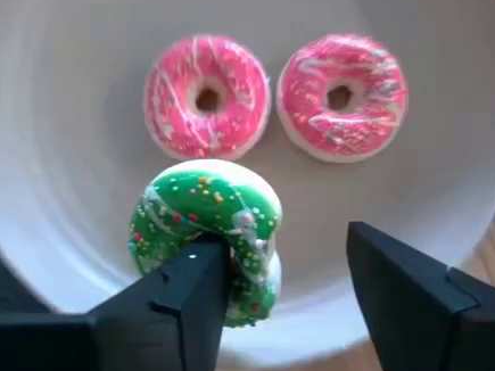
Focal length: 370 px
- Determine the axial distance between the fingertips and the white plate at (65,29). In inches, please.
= 2.6
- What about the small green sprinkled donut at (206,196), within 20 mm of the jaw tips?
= No.
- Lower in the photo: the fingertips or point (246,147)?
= The fingertips.
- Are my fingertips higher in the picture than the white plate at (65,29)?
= No.
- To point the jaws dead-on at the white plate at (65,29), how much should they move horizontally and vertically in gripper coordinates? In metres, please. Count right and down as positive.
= -0.092, -0.058
